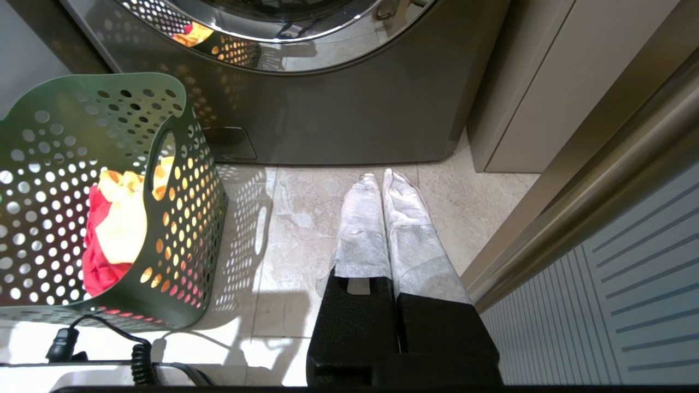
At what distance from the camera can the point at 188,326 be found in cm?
67.6

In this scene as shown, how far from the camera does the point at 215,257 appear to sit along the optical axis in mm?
732

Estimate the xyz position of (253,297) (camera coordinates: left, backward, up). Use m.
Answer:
(0.195, -0.703, -0.201)

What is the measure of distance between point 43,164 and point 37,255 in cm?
15.1

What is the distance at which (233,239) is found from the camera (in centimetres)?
76.7

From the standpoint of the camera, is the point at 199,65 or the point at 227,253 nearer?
the point at 199,65

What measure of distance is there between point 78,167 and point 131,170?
0.111 meters

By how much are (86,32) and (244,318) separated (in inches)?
22.29

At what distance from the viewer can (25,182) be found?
1.819 feet

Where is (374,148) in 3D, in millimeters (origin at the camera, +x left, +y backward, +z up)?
(-52, -773, 106)

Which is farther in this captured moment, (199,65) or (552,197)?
(199,65)

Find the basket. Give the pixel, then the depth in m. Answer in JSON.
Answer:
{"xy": [180, 180], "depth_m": 0.544}

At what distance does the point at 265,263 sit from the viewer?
738 millimetres

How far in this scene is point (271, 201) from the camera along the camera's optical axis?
0.809 metres

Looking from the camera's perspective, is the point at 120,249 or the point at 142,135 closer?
the point at 120,249

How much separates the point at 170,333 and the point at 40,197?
1.062 feet

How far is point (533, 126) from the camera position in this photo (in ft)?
2.220

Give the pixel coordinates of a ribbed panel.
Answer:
(628, 283)

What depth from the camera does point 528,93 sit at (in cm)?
60.3
